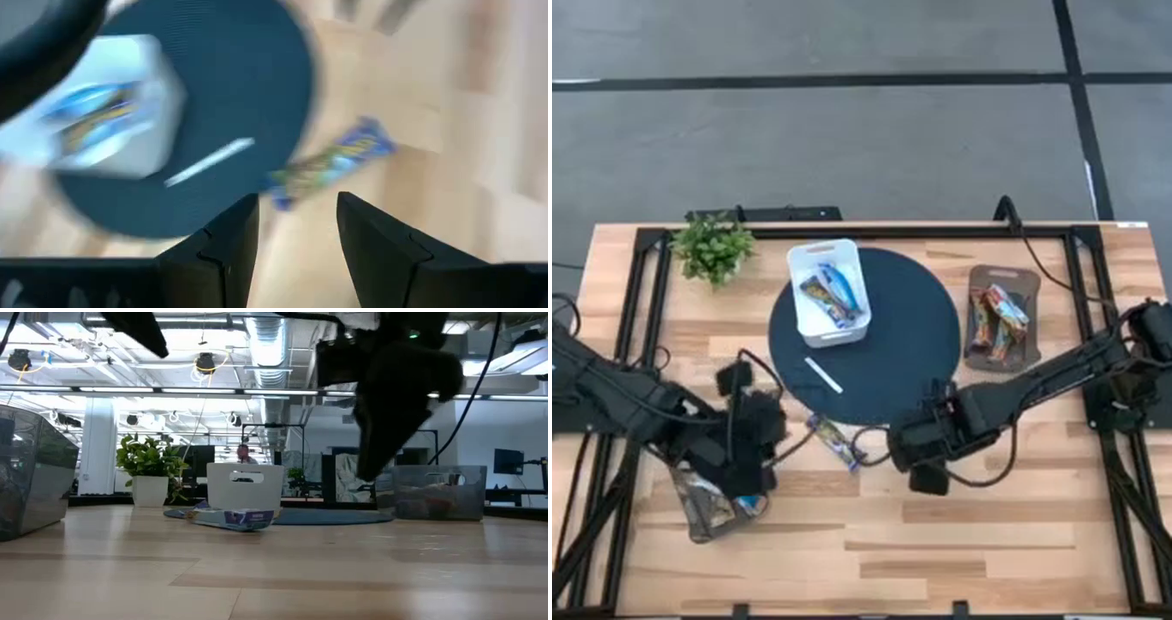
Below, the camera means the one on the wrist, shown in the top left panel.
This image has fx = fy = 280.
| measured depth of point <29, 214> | 34.6 centimeters |
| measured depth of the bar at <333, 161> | 30.1 centimeters |
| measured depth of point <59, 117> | 36.6 centimeters |
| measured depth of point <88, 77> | 36.9 centimeters |
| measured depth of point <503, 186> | 26.4 centimeters |
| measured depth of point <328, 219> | 28.2 centimeters |
